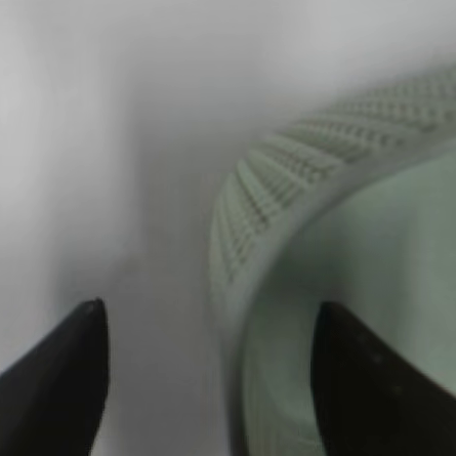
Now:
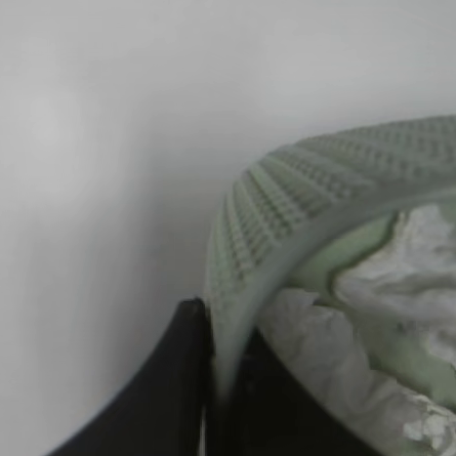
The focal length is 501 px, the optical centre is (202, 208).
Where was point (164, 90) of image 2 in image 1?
[149, 31]
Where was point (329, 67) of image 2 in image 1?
out of view
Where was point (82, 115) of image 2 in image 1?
[29, 70]
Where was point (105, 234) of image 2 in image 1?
[71, 237]
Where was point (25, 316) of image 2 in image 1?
out of view
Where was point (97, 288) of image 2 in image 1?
[65, 307]
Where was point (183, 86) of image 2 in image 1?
[177, 25]
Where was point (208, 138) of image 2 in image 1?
[214, 103]
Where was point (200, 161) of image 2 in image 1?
[202, 135]
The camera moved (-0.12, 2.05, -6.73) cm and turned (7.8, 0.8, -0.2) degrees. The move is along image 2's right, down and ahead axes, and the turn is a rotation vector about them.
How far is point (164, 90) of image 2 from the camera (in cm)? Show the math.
Match in image 1: (149, 31)
Lens distortion: small
Without the rotation = (149, 31) rotated by (-7.8, -0.8, 0.2) degrees = (144, 104)
Shift in x = 144 - 164 = -20 px
Pixels from centre = 144 - 202 = -58 px
Depth = (focal length × move right - pixels from centre × move ahead) / shift = (501 × (-0.12) - (-58) × (-6.73)) / (-20) = (-60.12 - 390.34) / (-20) = -450.46 / (-20) = 22.5 cm
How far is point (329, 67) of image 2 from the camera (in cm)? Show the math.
Match in image 1: out of view, so can't triangulate
Estimated depth ≈ 23.3 cm
